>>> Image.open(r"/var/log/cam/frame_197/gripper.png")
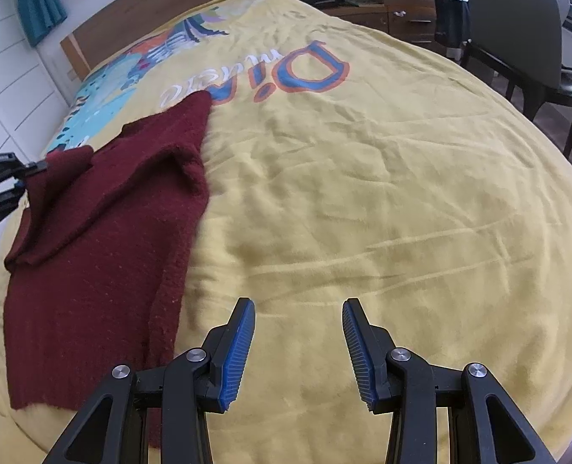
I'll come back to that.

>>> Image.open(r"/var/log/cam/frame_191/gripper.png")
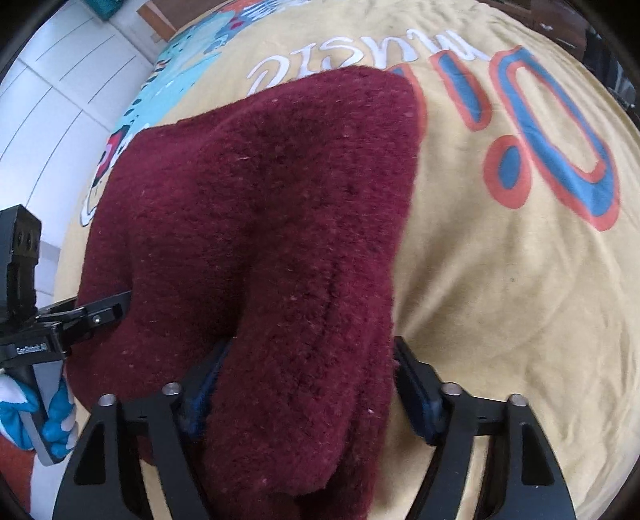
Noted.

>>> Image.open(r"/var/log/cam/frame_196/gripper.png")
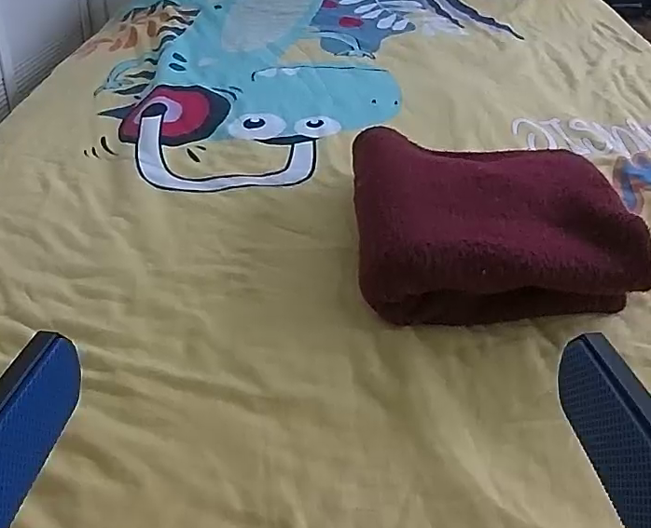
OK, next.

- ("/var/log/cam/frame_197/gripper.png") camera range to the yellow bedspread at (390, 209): 190 millimeters.
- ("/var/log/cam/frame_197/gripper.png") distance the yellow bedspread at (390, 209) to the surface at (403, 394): 155 millimeters.
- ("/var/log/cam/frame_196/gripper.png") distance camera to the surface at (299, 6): 1289 millimeters.
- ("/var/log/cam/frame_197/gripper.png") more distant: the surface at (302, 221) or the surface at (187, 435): The surface at (302, 221).
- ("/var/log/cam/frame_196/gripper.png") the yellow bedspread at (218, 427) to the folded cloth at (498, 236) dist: 254 millimeters.
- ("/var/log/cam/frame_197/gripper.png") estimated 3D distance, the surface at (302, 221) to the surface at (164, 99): 441 millimeters.
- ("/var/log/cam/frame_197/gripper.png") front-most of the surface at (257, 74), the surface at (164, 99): The surface at (257, 74).
